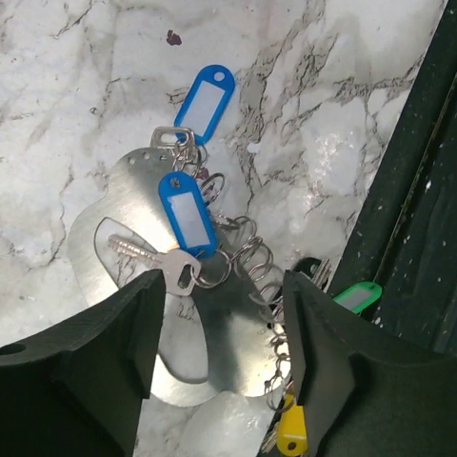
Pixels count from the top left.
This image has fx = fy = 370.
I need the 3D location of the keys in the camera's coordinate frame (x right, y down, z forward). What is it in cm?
-5.3, 1.0, 20.5
